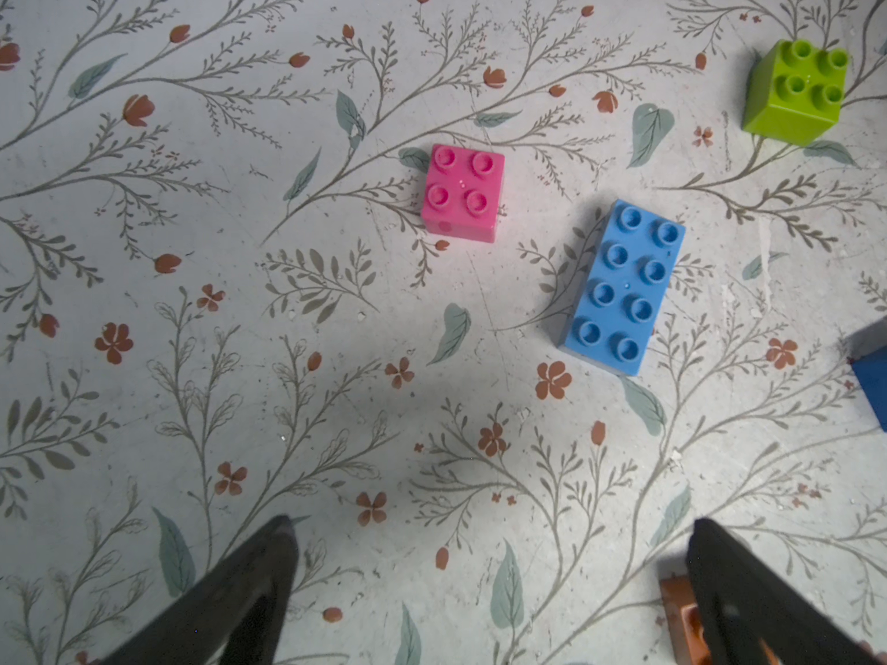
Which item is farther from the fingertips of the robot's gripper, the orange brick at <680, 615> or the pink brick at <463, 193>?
pink brick

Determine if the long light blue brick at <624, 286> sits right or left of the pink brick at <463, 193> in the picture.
right

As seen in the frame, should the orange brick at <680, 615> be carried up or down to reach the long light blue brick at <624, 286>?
up

